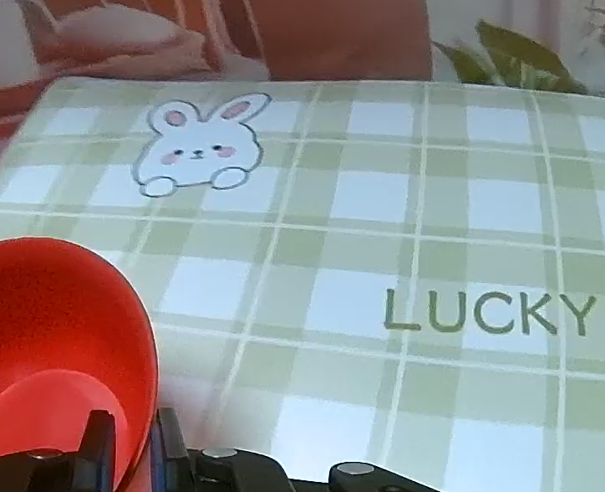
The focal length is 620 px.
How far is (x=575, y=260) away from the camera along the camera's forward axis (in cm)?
25.9

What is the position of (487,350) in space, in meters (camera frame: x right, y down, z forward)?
(0.074, 0.039, 0.236)

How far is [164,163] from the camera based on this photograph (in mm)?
332

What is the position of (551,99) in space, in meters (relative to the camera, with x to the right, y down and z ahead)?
(0.148, -0.083, 0.335)

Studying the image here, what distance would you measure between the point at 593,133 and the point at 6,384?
1.008 feet

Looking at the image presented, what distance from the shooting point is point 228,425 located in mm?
225

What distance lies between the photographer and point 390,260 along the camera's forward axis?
10.60 inches

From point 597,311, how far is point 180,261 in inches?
7.41

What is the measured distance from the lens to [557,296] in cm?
24.9

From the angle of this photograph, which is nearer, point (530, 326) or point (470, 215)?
point (530, 326)

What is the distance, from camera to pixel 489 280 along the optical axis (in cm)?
25.7

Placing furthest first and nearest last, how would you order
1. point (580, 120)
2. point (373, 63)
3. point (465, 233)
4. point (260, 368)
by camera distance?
point (373, 63) > point (580, 120) > point (465, 233) > point (260, 368)

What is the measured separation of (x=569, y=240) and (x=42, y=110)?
0.340 metres

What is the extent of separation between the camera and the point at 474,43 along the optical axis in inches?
14.91

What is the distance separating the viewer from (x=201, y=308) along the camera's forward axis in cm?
26.3

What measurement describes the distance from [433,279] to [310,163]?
0.307 feet

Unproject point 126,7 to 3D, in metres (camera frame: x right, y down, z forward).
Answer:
(-0.110, -0.161, 0.383)

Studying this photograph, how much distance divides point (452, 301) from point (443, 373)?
34 millimetres

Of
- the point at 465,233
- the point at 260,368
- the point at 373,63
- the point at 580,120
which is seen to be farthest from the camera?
the point at 373,63

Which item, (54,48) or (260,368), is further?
(54,48)

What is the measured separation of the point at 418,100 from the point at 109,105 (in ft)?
0.639

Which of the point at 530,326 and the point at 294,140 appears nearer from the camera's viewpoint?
the point at 530,326

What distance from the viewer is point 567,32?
14.01 inches
